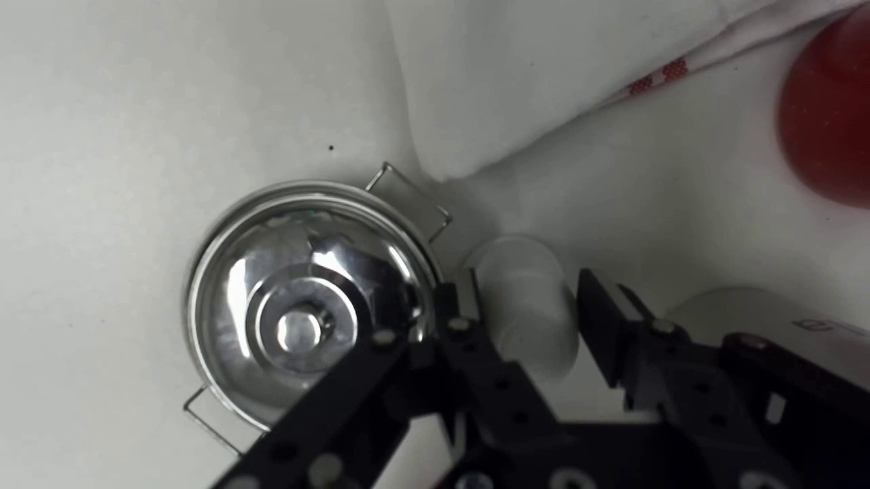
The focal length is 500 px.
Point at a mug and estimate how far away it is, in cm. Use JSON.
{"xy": [832, 112], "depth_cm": 17.1}
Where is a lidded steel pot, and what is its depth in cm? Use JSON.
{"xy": [306, 319], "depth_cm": 17.1}
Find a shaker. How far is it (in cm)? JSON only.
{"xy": [533, 316], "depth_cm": 15.0}
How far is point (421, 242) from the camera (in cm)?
18.1
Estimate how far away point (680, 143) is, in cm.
20.6
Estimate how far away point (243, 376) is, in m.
0.190
